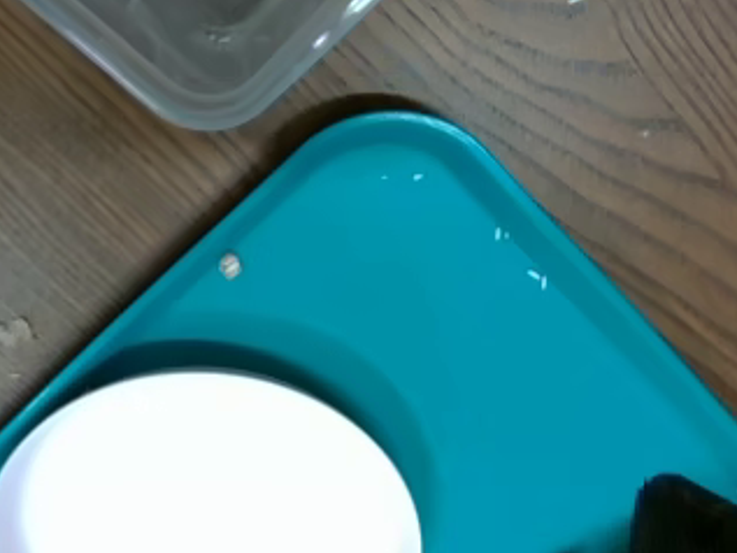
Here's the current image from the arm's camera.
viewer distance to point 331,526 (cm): 34.1
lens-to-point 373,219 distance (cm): 29.5
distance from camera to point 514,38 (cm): 28.0
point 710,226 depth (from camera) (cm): 32.0
